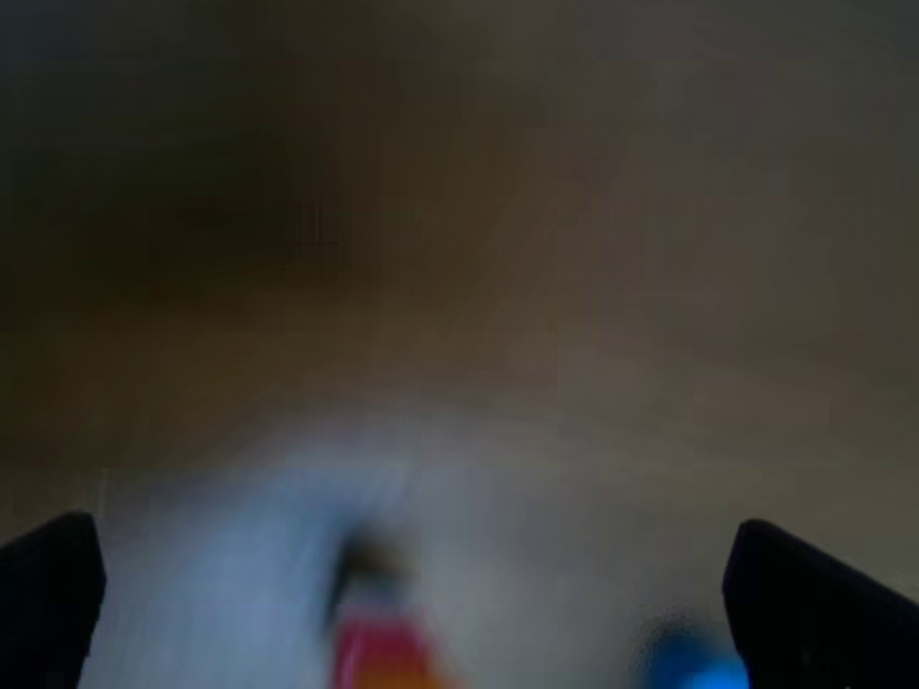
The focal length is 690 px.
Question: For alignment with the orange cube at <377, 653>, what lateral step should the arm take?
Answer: left 10 mm

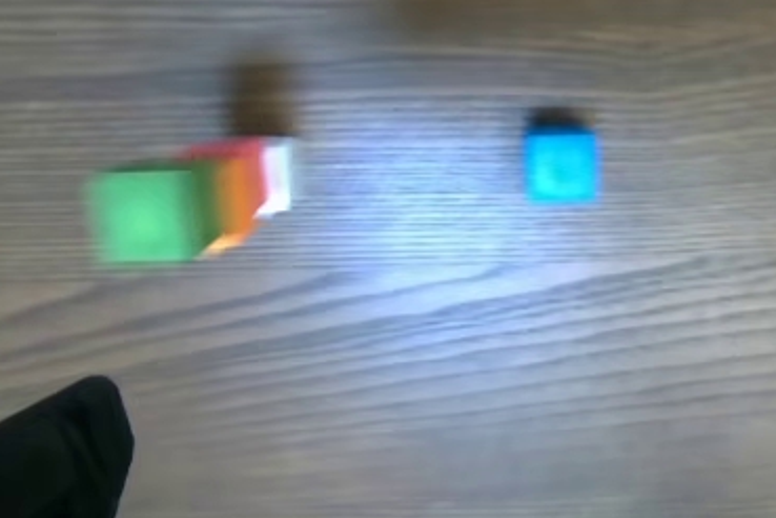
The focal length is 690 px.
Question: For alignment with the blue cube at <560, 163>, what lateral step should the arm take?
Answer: right 27 mm

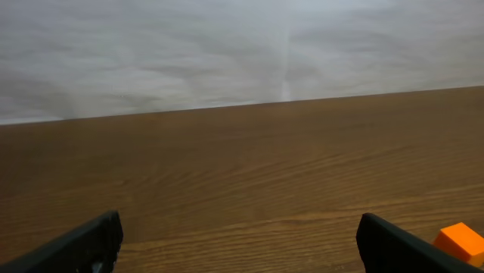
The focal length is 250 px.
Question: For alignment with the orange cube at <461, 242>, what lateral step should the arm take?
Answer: right 195 mm

